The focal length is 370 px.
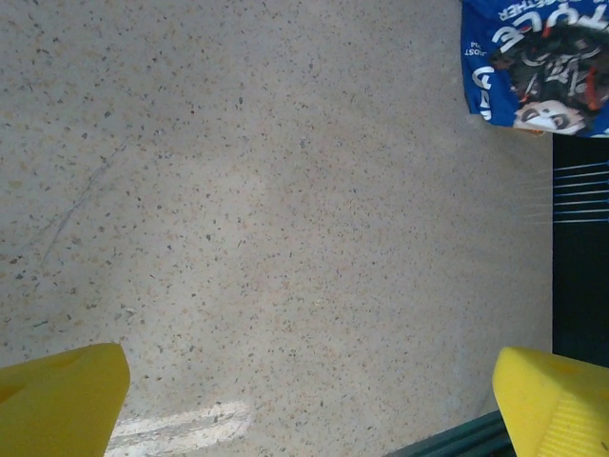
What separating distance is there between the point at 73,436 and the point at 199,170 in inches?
7.78

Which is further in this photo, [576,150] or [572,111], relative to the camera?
[576,150]

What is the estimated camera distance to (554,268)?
0.737 m

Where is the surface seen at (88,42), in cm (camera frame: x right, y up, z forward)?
(-12.4, 10.7, 21.1)

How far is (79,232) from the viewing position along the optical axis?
0.205m

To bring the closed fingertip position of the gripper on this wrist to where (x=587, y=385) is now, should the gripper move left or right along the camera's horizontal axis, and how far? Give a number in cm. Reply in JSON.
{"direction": "right", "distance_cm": 5.2}

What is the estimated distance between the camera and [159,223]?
234mm

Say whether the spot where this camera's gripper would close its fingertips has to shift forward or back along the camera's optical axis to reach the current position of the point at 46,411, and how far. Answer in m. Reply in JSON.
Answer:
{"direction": "back", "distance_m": 0.026}

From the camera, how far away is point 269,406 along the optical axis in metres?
0.281

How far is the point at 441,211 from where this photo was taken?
0.453 meters

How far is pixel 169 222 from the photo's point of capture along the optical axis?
0.782ft

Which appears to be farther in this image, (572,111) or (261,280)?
(572,111)

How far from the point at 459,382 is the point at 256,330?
321 mm

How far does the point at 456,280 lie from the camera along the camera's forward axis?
0.470 meters

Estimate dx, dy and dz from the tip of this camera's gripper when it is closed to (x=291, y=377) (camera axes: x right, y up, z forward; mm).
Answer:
(-12, -85, 203)

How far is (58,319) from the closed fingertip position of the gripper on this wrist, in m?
0.170

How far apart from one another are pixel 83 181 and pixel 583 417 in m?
0.233

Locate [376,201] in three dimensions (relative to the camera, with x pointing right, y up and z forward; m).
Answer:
(0.072, 0.027, 0.373)

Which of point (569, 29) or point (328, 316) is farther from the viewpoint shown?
point (569, 29)

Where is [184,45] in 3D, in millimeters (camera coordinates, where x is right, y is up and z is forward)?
(-81, 124, 249)

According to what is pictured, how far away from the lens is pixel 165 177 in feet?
0.778

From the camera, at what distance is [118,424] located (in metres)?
0.213

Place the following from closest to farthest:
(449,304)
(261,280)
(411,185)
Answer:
(261,280) → (411,185) → (449,304)

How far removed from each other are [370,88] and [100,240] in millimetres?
288

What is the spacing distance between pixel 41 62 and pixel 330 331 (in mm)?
275

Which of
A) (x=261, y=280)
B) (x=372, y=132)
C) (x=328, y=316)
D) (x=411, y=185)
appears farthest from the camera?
(x=411, y=185)

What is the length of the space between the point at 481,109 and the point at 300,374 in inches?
17.10
